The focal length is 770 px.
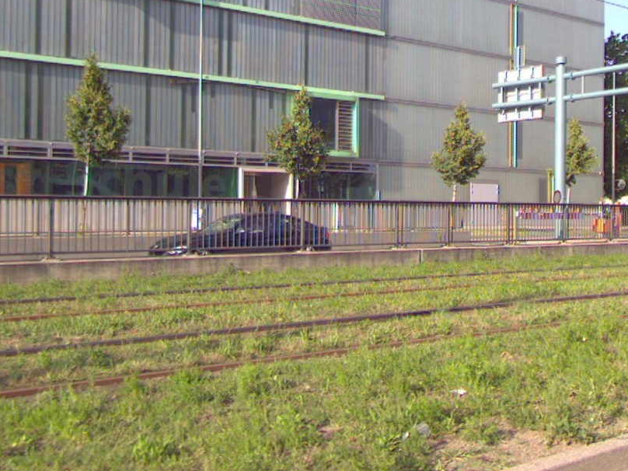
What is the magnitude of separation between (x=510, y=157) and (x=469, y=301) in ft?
143

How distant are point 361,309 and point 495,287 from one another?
3.15m

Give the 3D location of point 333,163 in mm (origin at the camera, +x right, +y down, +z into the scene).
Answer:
(1132, -3901, 42851)

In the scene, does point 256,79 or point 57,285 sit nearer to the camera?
point 57,285

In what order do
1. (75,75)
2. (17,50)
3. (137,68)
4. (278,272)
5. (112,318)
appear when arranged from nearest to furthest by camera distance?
(112,318) < (278,272) < (75,75) < (17,50) < (137,68)

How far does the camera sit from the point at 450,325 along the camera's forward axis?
8232 mm

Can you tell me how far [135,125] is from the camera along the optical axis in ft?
118

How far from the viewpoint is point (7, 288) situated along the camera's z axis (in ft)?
34.9

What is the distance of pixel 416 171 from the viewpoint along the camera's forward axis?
46.7 metres

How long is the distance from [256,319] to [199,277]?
406 cm

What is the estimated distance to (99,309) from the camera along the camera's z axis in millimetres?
8789

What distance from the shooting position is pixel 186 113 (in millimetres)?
37667

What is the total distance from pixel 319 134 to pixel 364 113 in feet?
28.5

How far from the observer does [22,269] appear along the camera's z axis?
475 inches

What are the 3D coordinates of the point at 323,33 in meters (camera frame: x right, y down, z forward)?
(0.56, -10.82, 42.13)

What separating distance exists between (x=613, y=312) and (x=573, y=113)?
132ft

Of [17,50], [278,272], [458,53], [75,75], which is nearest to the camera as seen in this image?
[278,272]

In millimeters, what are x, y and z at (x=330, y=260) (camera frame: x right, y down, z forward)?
(325, 474, 15105)

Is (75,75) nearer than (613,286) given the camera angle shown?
No

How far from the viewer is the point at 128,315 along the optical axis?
8.39 meters

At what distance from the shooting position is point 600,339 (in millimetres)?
7372

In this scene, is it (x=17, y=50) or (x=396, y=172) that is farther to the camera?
(x=396, y=172)

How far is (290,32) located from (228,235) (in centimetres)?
2863
